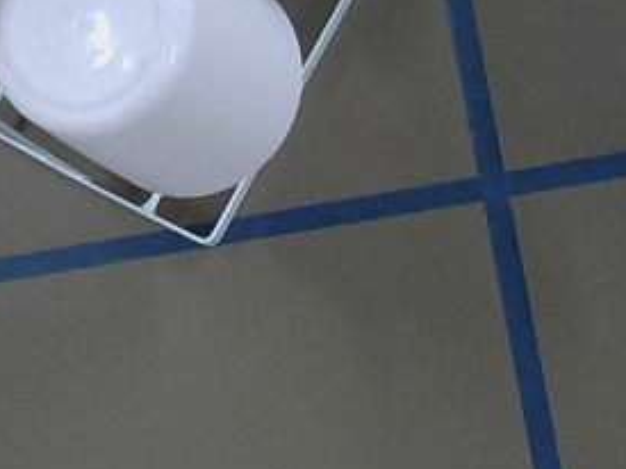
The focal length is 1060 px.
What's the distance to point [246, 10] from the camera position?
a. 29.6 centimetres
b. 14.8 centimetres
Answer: a.
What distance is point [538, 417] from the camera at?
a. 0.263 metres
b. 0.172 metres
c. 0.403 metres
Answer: c.
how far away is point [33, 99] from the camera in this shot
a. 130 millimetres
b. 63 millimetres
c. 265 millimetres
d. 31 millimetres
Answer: c.
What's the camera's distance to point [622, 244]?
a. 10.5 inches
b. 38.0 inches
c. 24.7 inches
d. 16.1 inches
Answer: d.
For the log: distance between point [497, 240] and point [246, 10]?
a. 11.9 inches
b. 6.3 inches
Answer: b.
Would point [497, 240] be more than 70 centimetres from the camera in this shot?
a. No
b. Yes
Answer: a.
